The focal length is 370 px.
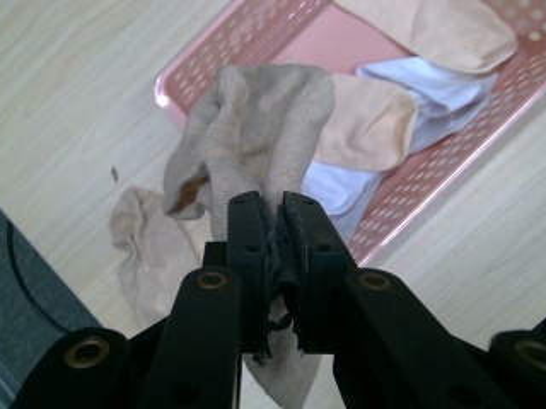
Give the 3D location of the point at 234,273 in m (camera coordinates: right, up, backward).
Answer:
(-0.008, -0.014, -0.075)

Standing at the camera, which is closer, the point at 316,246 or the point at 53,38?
the point at 316,246

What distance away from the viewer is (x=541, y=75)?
30.2 centimetres

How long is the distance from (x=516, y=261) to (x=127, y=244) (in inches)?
14.82

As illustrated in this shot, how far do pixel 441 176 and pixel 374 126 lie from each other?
0.08 m

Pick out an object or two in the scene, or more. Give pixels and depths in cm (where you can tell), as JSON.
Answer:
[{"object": "pink basket", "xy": [424, 183], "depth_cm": 30.6}, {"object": "sock", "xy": [253, 145]}]

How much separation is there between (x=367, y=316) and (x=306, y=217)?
0.116 ft

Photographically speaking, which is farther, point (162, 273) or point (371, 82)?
point (162, 273)

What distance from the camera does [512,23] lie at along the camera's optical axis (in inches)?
14.02

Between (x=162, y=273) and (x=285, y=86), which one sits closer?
(x=285, y=86)

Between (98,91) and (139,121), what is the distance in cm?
5.2

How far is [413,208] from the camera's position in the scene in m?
0.28

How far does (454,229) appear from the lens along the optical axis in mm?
370

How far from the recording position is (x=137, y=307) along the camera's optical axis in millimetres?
356

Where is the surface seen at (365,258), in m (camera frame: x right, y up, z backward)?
(0.068, -0.040, -0.280)

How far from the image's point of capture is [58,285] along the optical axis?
96.3 cm

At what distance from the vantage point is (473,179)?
0.37 meters

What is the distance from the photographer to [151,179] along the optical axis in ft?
1.17
